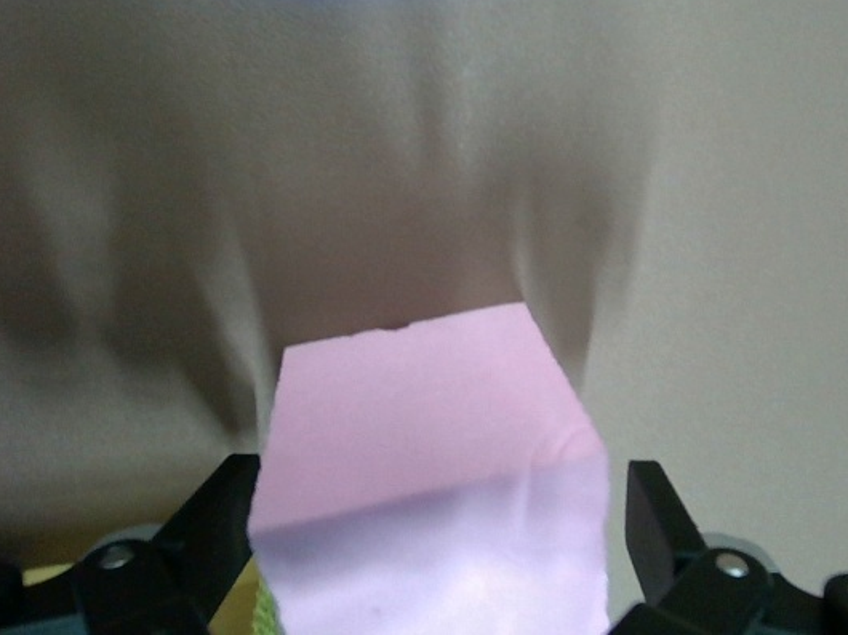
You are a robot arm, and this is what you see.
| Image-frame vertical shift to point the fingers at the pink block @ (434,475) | up |
